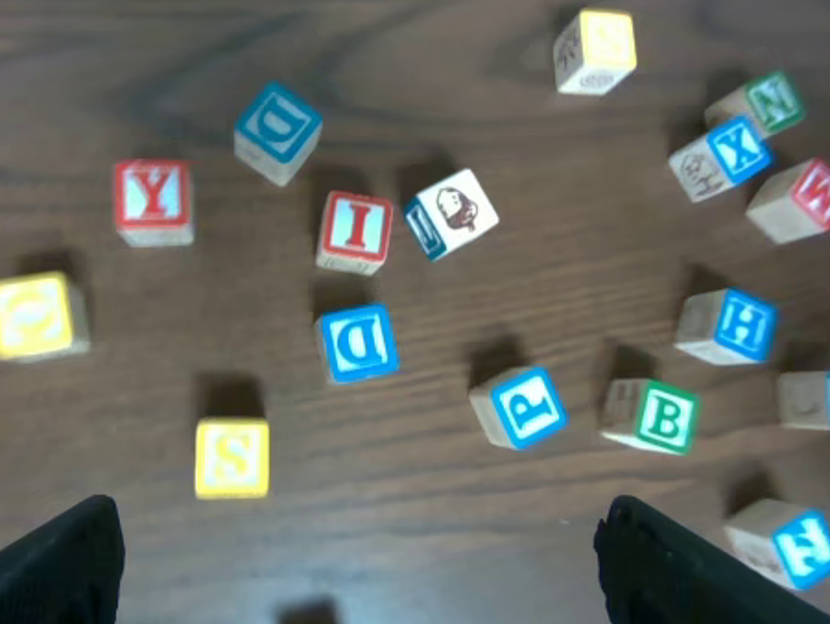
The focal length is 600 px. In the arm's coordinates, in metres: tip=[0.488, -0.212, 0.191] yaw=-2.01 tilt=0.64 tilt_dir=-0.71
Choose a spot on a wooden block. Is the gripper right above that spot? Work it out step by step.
Wooden block: at (34, 301)
Going straight down, the gripper lands at: (275, 453)
Error right in the image ≈ -0.101 m
Error up in the image ≈ 0.062 m
Image right, in the arm's axes = (cos(yaw), sin(yaw)) = (cos(-2.01), sin(-2.01)) = (-0.425, -0.905)
Image up, in the arm's axes = (-sin(yaw), cos(yaw)) = (0.905, -0.425)
Move = error right * image right + error up * image up = -0.101 * (-0.425, -0.905) + 0.062 * (0.905, -0.425) = (0.099, 0.065) m
New position = tip + move = (0.488, -0.212) + (0.099, 0.065) = (0.587, -0.147) m
Distance to move = sqrt(0.099^2 + 0.065^2) = 0.118 m
Lined up (within 0.02 m)? 0.118 >= 0.02, so no
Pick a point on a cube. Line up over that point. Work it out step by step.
Cube: at (452, 216)
Going straight down, the gripper lands at: (275, 453)
Error right in the image ≈ 0.077 m
Error up in the image ≈ 0.109 m
Image right, in the arm's axes = (cos(yaw), sin(yaw)) = (cos(-2.01), sin(-2.01)) = (-0.425, -0.905)
Image up, in the arm's axes = (-sin(yaw), cos(yaw)) = (0.905, -0.425)
Move = error right * image right + error up * image up = 0.077 * (-0.425, -0.905) + 0.109 * (0.905, -0.425) = (0.066, -0.116) m
New position = tip + move = (0.488, -0.212) + (0.066, -0.116) = (0.554, -0.328) m
Distance to move = sqrt(0.066^2 + (-0.116)^2) = 0.133 m
Lined up before the move (within 0.02 m)? 0.133 >= 0.02, so no
